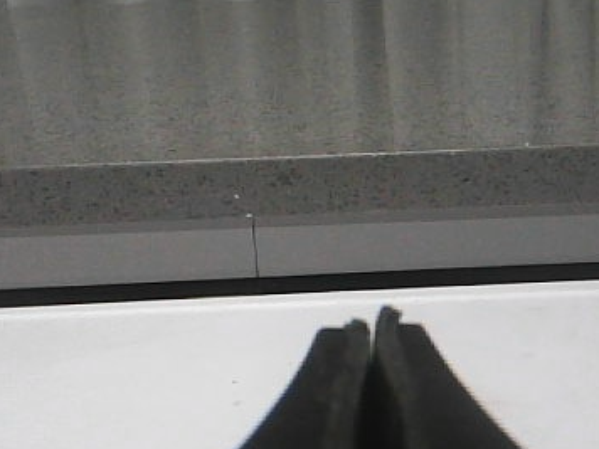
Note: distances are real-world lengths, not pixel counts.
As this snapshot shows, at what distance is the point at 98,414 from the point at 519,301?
0.843 feet

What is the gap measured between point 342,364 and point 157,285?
1.508 feet

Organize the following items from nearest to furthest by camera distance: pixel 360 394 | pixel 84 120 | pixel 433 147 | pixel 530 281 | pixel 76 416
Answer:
pixel 360 394
pixel 76 416
pixel 433 147
pixel 530 281
pixel 84 120

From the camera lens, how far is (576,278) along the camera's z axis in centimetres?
54.5

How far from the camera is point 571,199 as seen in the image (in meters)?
0.507

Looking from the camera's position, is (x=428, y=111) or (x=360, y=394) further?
(x=428, y=111)

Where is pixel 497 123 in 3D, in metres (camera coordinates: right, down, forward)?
(0.132, -0.067, 0.539)

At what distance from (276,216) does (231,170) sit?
41mm

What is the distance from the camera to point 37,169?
51.4cm

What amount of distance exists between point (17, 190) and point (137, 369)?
13.6 centimetres

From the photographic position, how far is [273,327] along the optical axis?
510mm

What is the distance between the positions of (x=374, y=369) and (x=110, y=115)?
0.531m

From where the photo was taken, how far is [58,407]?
0.450 metres

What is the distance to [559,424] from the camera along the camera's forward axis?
0.405 metres

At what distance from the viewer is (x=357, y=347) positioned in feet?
0.378

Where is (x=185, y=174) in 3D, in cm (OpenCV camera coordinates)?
(-6.9, -3.1, 51.1)

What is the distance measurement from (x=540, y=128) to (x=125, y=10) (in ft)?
2.225

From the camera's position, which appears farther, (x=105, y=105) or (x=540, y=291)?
(x=105, y=105)

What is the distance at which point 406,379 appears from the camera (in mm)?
101

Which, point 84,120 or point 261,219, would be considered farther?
point 84,120

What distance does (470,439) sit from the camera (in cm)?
8.5

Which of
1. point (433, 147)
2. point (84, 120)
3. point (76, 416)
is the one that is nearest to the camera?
point (76, 416)

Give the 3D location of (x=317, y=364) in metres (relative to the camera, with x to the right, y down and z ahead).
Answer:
(0.002, 0.018, 0.109)
